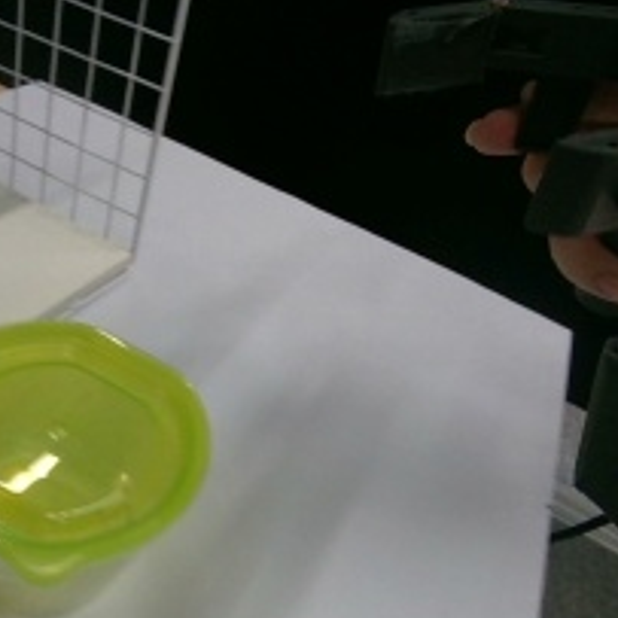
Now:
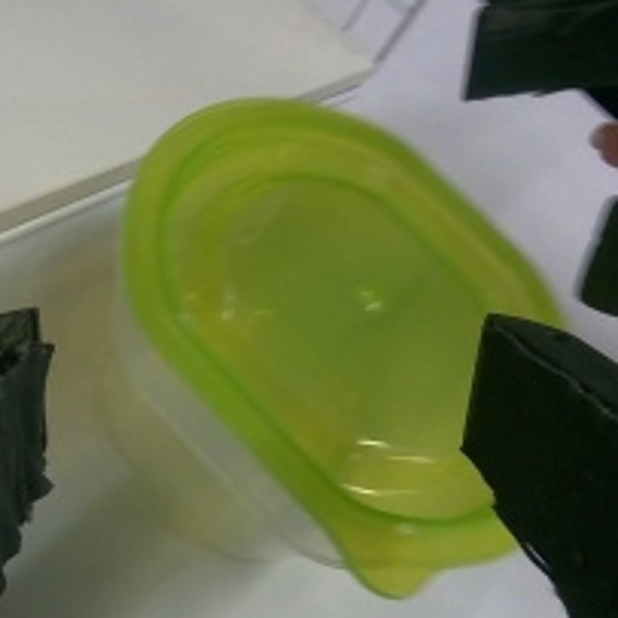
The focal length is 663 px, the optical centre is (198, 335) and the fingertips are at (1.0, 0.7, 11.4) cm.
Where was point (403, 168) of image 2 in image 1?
[87, 340]
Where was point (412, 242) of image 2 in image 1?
[102, 382]
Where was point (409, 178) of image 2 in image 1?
[91, 345]
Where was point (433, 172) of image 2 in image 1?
[107, 336]
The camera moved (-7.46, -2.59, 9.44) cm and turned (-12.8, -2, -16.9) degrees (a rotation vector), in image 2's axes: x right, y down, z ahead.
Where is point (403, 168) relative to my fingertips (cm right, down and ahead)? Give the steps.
In image 1: (87, 340)
Lens distortion: small
Without the rotation = (87, 340) rotated by (12.8, 2, 16.9) degrees = (133, 162)
Disparity in x = 133 − 403 = -270 px
Pixels from centre = 133 − 198 = -65 px
Depth = (focal length × move right − pixels from centre × move ahead) / disparity = (663 × (-7.46) − (-65) × 9.44) / (-270) = (-4945.98 − (-613.6)) / (-270) = -4332.38 / (-270) = 16.0 cm
Right of the camera = (x − centre x) × depth / focal length = (403 − 198) × 16.0 / 663 = 4.9 cm
Down from the camera = (y − centre y) × depth / focal length = (168 − 335) × 16.0 / 663 = -4.0 cm
Offset = (right, down, depth) − fingertips = (4.9, -4.0, 16.0) − (1.0, 0.7, 11.4) = (3.9, -4.7, 4.6) cm
Is that point where the fingertips would close? no
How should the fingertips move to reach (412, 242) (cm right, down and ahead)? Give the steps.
In image 1: (102, 382)
Lens distortion: small
Without the rotation = (102, 382) rotated by (12.8, 2, 16.9) degrees = (136, 208)
Disparity in x = 136 − 412 = -276 px
Pixels from centre = 136 − 198 = -62 px
Depth = (focal length × move right − pixels from centre × move ahead) / disparity = (663 × (-7.46) − (-62) × 9.44) / (-276) = (-4945.98 − (-585.28)) / (-276) = -4360.7 / (-276) = 15.8 cm
Right of the camera = (x − centre x) × depth / focal length = (412 − 198) × 15.8 / 663 = 5.1 cm
Down from the camera = (y − centre y) × depth / focal length = (242 − 335) × 15.8 / 663 = -2.2 cm
Offset = (right, down, depth) − fingertips = (5.1, -2.2, 15.8) − (1.0, 0.7, 11.4) = (4.1, -2.9, 4.4) cm
Is that point where the fingertips would close? no
